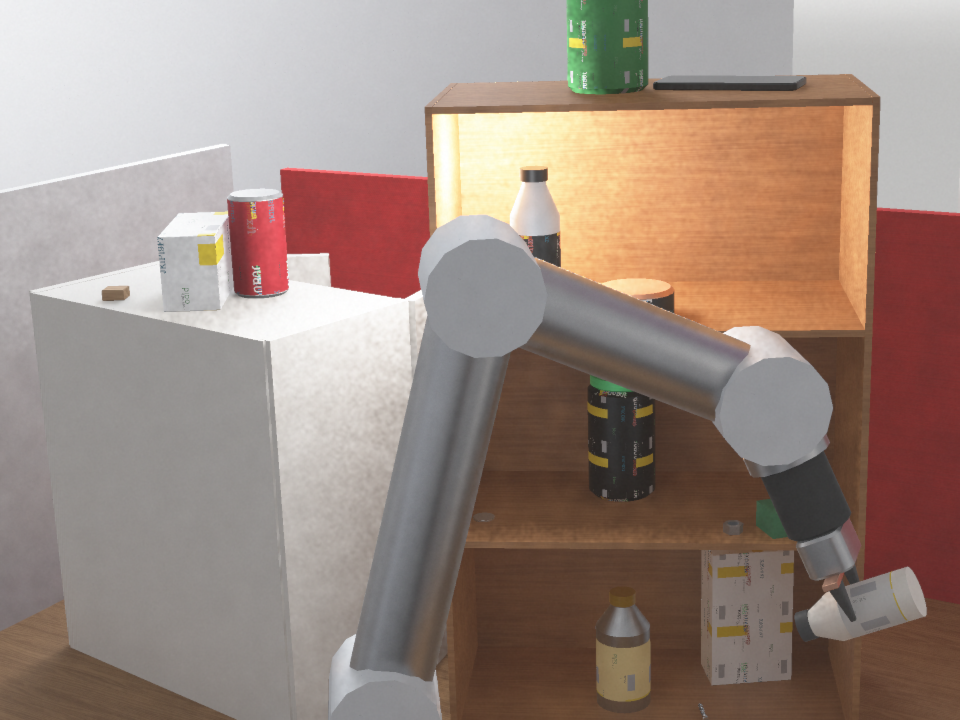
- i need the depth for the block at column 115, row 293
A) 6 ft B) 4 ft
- A)
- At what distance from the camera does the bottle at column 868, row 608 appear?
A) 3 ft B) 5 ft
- B)
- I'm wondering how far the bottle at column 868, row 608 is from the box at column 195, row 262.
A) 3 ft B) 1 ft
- A)
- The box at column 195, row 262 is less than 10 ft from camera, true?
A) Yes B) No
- A)
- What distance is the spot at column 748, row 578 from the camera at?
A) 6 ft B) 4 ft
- A)
